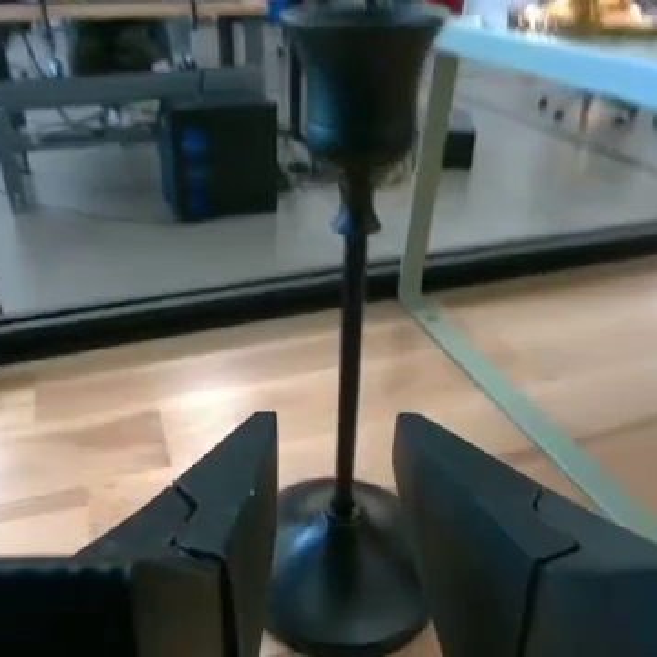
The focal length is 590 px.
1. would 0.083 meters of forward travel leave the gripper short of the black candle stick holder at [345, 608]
no
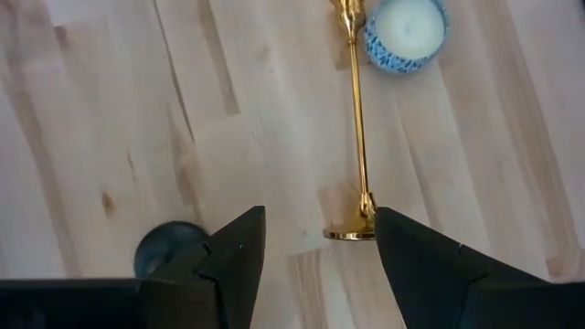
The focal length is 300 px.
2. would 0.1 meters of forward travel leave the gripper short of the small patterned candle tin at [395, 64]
yes
